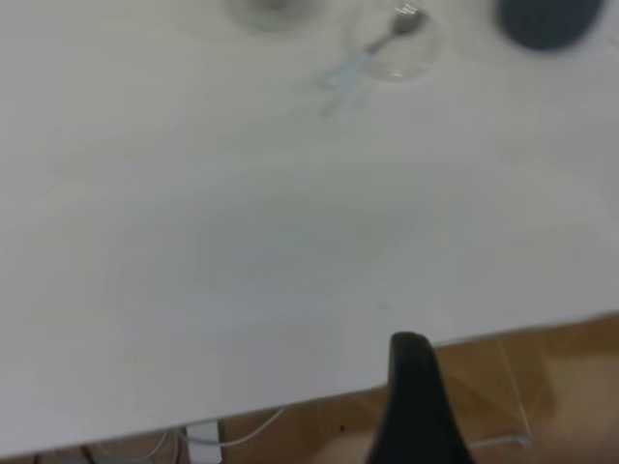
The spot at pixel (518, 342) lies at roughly 1422 mm from the camera.
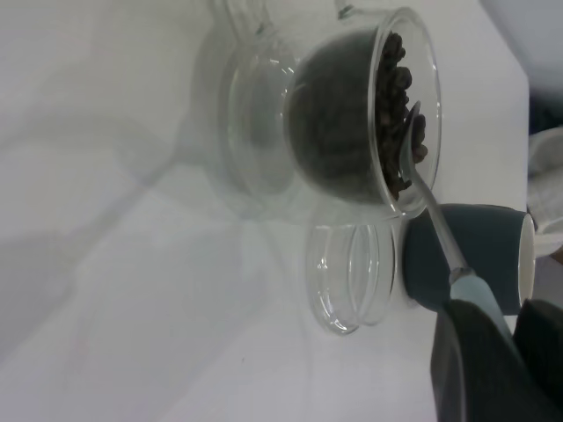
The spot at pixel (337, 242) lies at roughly 354 mm from the camera.
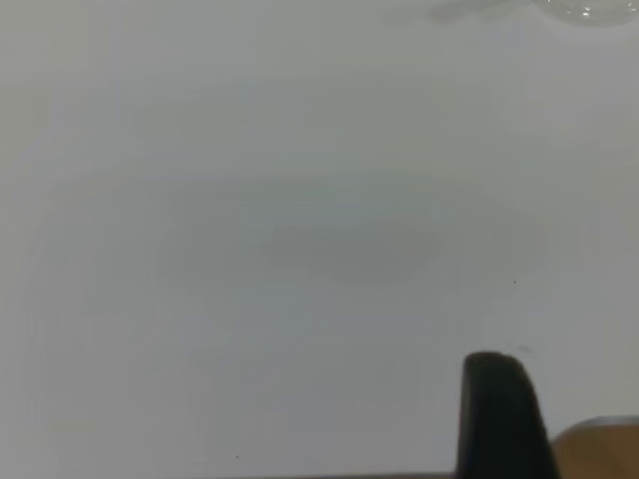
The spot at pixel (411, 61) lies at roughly 546 mm from the camera.
